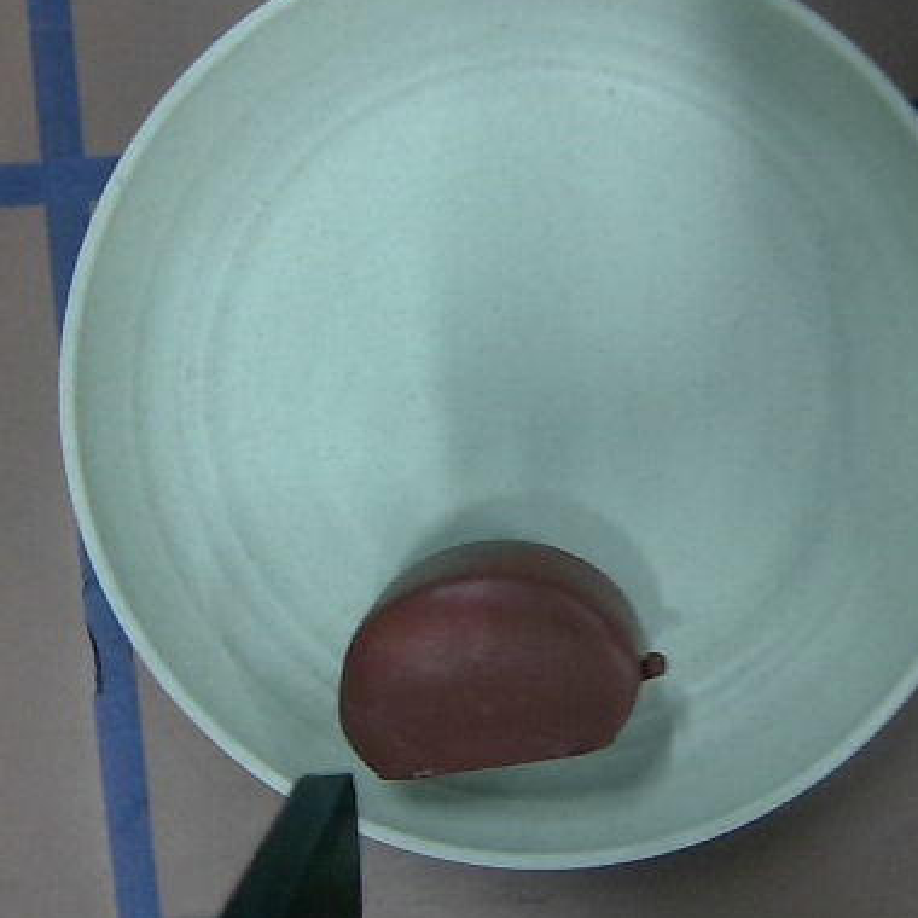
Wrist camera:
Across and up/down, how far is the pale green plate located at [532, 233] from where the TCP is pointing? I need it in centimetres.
2.9 left, 8.4 up
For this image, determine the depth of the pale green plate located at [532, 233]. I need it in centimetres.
25.5
